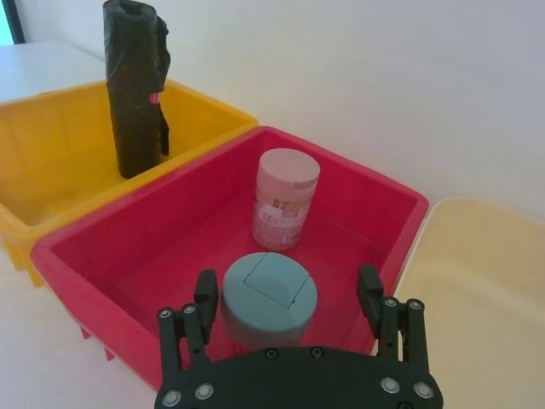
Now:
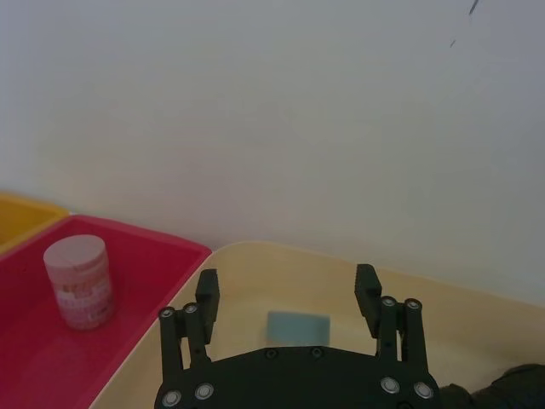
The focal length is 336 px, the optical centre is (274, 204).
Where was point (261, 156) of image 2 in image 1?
[506, 100]
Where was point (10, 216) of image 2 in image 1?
[193, 114]
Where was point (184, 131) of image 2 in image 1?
[408, 52]
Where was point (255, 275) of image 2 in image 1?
[462, 239]
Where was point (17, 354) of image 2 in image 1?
[212, 256]
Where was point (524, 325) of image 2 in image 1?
out of view
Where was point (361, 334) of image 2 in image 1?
out of view
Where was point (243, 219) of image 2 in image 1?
[439, 171]
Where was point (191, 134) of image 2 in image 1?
[416, 57]
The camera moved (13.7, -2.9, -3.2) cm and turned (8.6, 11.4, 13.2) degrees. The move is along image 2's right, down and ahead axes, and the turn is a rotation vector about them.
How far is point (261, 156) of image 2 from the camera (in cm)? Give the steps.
Match in image 1: (506, 100)
Lens distortion: small
With the camera's turn undone = (506, 100) rotated by (-8.6, -11.4, -13.2) degrees = (392, 124)
Disparity in x = 392 - 261 = 131 px
Pixels from centre = 392 - 274 = 118 px
Depth = (focal length * move right - pixels from centre * move ahead) / disparity = (336 * 13.7 - 118 * (-3.2)) / 131 = (4603.2 - (-377.6)) / 131 = 4980.8 / 131 = 38.0 cm
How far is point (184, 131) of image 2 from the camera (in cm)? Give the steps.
Match in image 1: (408, 52)
Lens distortion: small
With the camera's turn undone = (408, 52) rotated by (-8.6, -11.4, -13.2) degrees = (302, 98)
Disparity in x = 302 - 184 = 118 px
Pixels from centre = 302 - 274 = 28 px
Depth = (focal length * move right - pixels from centre * move ahead) / disparity = (336 * 13.7 - 28 * (-3.2)) / 118 = (4603.2 - (-89.6)) / 118 = 4692.8 / 118 = 39.8 cm
